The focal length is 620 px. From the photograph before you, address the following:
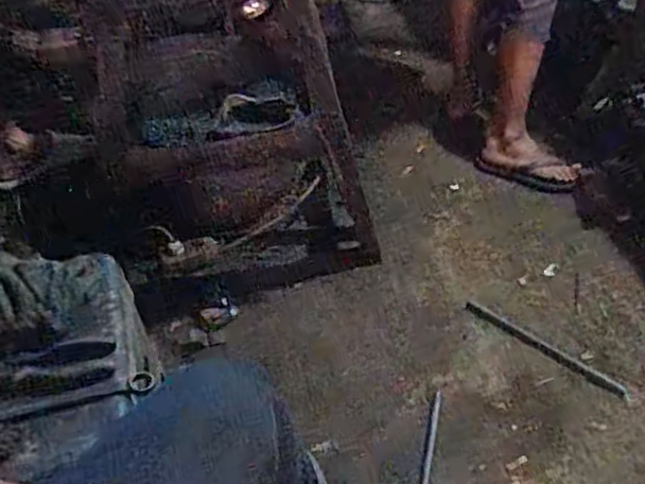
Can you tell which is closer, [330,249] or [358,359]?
[358,359]

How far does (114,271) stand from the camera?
0.835 metres

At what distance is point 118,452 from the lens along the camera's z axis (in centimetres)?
66.1

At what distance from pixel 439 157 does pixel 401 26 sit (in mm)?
877

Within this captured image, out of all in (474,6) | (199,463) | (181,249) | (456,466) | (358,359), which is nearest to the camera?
(199,463)

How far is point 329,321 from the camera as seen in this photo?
4.100 ft

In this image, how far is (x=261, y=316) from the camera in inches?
48.33

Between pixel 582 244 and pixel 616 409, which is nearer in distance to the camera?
pixel 616 409

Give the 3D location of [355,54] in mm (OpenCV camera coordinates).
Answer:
(120, -636, 2131)

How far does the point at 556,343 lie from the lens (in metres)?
1.188

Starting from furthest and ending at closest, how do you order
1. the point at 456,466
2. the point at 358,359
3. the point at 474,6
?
the point at 474,6 → the point at 358,359 → the point at 456,466

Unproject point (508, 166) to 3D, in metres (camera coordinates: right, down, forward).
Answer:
(0.477, -0.192, 1.548)

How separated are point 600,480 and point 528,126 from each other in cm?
91.1

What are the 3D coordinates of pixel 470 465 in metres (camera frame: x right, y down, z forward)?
(0.251, 0.378, 1.008)

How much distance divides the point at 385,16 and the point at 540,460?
178.5 centimetres

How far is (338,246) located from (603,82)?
0.776 meters

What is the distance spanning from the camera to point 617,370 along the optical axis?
3.719 feet

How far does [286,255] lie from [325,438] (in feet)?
1.479

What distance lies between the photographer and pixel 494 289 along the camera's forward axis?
50.61 inches

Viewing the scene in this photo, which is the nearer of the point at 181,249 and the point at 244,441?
the point at 244,441

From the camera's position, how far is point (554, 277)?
1.300 meters

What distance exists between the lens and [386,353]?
1193mm
